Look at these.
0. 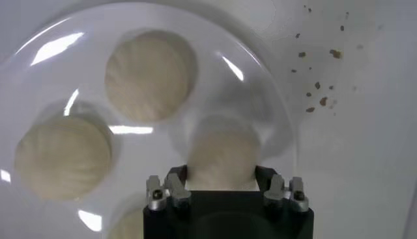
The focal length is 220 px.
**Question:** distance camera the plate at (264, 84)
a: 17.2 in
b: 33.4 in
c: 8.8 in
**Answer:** c

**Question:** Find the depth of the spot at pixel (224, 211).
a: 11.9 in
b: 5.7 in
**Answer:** b

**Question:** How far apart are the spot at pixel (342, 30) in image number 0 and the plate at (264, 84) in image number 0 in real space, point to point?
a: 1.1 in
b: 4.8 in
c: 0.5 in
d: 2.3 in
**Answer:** b

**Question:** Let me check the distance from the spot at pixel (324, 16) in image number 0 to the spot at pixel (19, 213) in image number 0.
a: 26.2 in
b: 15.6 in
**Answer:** b

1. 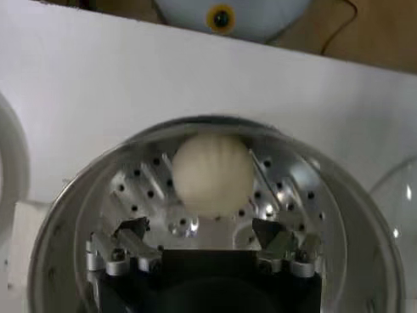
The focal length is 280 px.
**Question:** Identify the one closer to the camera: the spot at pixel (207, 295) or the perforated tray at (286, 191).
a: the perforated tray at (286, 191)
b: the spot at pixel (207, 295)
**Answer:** b

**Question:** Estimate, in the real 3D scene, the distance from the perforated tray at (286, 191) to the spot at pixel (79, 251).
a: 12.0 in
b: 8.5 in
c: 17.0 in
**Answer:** b

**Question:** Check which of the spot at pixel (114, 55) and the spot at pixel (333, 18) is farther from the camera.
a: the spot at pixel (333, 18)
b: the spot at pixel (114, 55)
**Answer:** a

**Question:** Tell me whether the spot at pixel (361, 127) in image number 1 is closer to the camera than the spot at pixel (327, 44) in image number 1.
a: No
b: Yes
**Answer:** b

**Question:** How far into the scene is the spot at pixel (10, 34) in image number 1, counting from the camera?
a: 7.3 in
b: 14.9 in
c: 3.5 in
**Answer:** b

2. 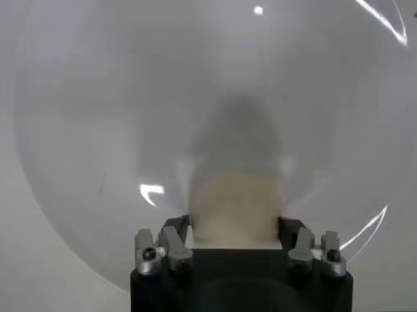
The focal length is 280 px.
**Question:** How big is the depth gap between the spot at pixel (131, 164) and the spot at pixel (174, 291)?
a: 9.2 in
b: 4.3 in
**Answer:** b

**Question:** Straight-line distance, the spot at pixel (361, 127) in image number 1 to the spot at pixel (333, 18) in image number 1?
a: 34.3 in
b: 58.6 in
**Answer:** a

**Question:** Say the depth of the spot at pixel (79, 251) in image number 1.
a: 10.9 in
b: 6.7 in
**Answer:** a

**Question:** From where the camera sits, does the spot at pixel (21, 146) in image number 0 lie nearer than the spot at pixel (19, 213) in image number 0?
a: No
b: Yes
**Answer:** b

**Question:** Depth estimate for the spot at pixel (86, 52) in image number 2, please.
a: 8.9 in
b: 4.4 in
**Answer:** a

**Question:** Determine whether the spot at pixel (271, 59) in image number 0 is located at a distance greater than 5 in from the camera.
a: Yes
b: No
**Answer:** a

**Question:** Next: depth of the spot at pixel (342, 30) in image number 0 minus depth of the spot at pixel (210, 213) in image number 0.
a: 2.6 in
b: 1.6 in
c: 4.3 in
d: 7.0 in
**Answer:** c

